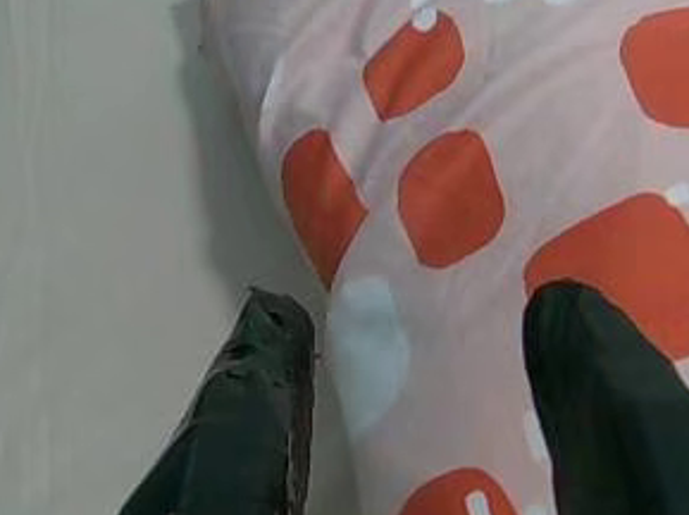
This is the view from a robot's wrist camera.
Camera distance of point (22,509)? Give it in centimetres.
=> approx. 45.3 centimetres
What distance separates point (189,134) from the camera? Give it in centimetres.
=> approx. 57.8 centimetres
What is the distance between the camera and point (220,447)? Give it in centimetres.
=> approx. 7.7 centimetres
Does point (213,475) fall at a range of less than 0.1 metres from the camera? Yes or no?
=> yes
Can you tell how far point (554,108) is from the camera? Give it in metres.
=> approx. 0.318 metres
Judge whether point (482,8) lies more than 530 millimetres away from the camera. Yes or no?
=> no
